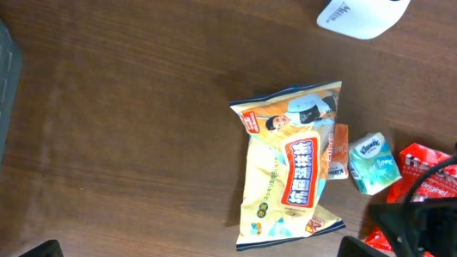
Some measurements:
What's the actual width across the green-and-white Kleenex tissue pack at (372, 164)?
0.059 metres
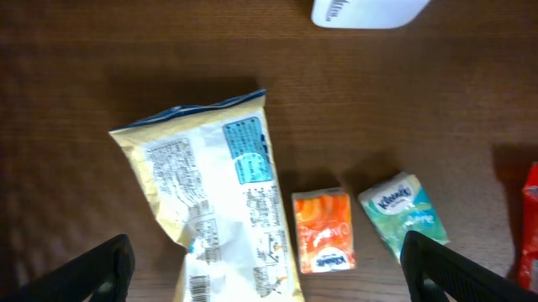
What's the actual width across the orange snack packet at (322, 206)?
0.051 metres
